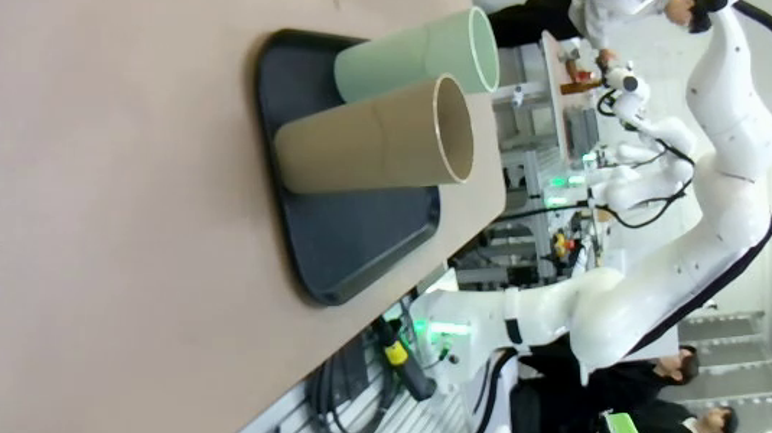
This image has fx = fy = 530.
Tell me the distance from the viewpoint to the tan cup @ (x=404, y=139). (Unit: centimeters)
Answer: Estimated at 37.5 cm.
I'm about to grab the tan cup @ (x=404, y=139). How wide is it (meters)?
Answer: 0.070 m or so.
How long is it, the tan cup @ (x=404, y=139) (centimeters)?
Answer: My estimate is 16.5 cm.
